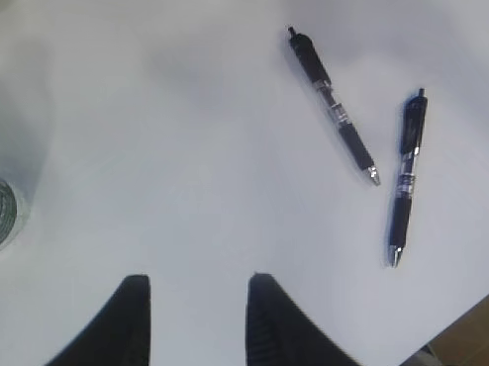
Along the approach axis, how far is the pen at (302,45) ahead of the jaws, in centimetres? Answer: 31.5 cm
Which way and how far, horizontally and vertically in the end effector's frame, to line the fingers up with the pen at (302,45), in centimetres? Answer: Right by 8.8 cm; up by 3.2 cm
